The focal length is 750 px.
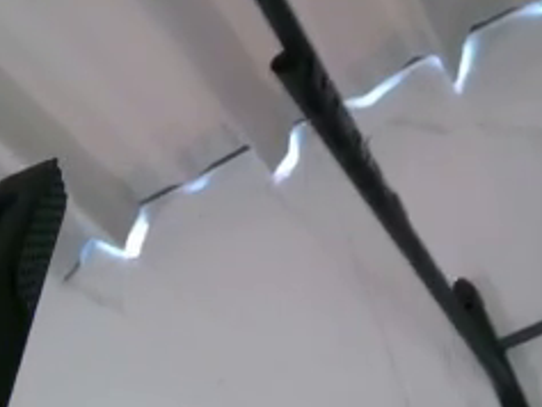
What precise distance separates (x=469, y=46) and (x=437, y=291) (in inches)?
33.18

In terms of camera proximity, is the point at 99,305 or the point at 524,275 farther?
the point at 99,305

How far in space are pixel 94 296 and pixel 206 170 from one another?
352 millimetres

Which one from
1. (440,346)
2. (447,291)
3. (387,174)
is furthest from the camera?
(387,174)

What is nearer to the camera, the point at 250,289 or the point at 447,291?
the point at 447,291

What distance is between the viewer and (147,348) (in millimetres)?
1416

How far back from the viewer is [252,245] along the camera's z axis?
1445mm

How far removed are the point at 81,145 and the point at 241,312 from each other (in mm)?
453

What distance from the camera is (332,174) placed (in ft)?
4.81

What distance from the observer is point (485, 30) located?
1486 mm

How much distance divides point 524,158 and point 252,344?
573mm

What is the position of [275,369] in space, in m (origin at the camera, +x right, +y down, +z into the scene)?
(0.010, 0.281, 1.263)

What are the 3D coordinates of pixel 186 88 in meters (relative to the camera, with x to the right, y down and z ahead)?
(-0.157, -0.218, 1.416)

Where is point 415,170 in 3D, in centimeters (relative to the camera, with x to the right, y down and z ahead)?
(27.0, -6.1, 138.1)

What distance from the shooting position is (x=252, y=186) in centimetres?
154.5

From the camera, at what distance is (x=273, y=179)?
152.8cm

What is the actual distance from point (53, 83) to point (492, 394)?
89.9cm

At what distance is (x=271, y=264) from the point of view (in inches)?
54.98

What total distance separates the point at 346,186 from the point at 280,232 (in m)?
0.15

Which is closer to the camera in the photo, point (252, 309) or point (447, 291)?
point (447, 291)

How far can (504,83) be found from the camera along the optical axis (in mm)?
1401

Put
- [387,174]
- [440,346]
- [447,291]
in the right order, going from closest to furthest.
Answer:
[447,291] < [440,346] < [387,174]

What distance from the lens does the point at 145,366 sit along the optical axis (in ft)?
4.58
